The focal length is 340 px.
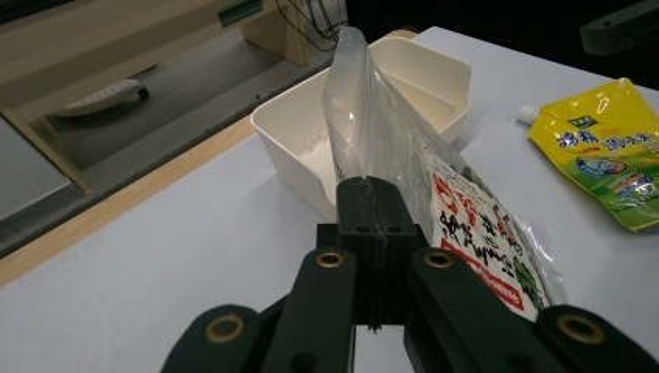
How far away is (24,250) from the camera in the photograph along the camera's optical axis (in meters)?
0.41

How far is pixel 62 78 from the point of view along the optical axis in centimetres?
110.9

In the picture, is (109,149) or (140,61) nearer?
(140,61)

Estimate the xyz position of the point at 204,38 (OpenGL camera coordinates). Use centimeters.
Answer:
(-50.6, 59.9, -135.3)

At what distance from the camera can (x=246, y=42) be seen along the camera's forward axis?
1.99m

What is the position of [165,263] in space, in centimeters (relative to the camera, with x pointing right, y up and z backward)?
(-17.3, -8.1, -35.4)

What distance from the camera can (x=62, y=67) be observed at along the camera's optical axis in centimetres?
109.5

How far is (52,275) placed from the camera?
358mm

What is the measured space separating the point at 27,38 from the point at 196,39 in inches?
20.40

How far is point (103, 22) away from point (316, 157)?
43.95 inches

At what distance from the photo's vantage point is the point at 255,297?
0.32 m

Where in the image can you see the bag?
(457, 193)

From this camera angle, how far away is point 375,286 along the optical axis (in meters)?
0.08

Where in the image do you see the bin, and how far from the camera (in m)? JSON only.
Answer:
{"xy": [286, 131], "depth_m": 0.400}

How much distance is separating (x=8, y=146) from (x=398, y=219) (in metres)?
1.45

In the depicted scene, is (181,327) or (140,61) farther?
(140,61)

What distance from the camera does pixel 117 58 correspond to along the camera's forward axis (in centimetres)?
118.3

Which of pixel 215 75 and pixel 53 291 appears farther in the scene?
pixel 215 75

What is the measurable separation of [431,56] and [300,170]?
22.6 centimetres
